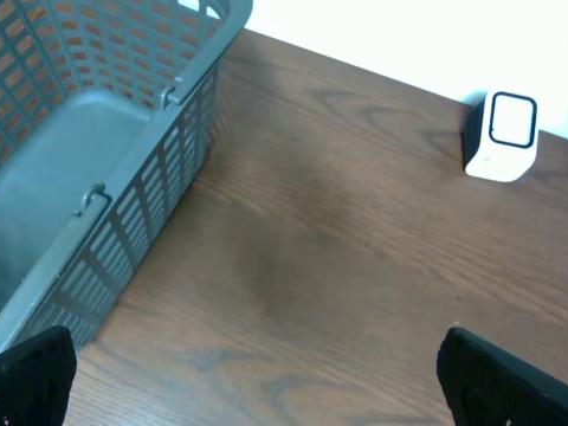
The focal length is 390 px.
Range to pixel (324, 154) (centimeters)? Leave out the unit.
62.1
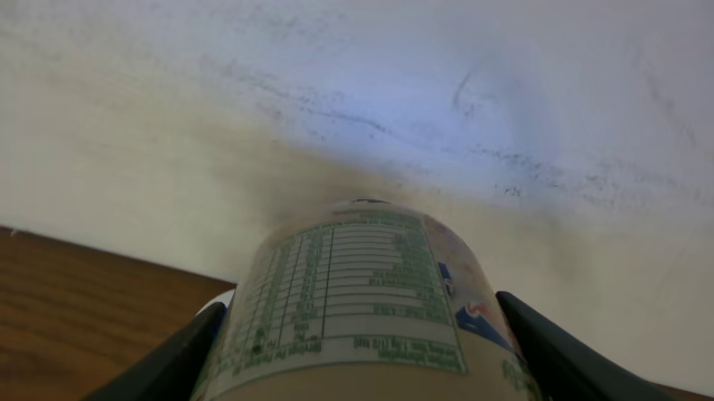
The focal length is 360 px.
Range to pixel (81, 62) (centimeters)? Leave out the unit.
13.6
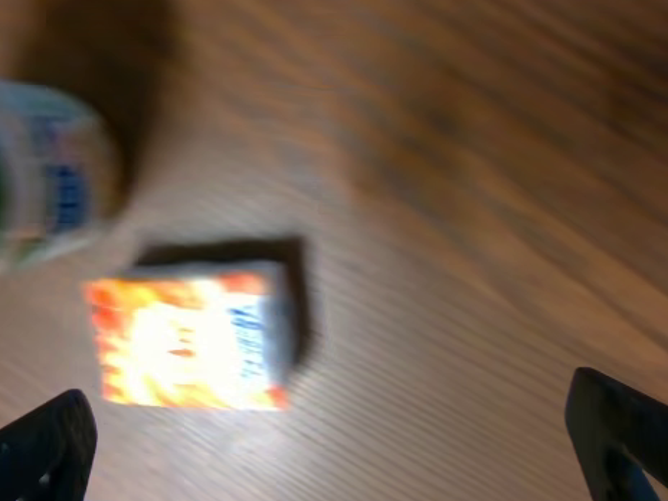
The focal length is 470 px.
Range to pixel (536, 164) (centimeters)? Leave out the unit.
16.4
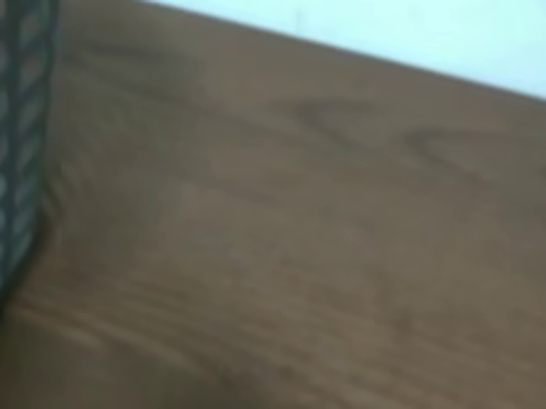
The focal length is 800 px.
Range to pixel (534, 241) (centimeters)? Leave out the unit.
54.7
